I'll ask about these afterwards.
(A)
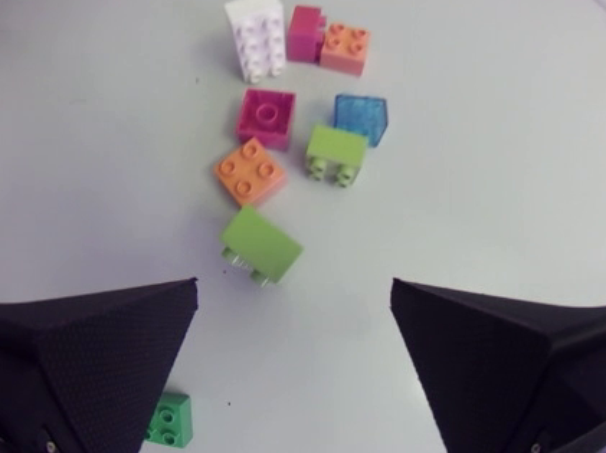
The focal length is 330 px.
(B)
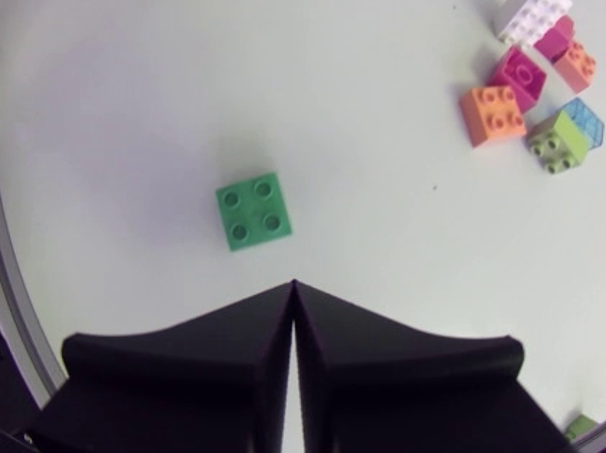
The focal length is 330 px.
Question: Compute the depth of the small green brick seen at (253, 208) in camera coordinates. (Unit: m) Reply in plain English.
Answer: About 0.155 metres.

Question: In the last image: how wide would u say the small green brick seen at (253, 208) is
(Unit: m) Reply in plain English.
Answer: It measures about 0.031 metres.

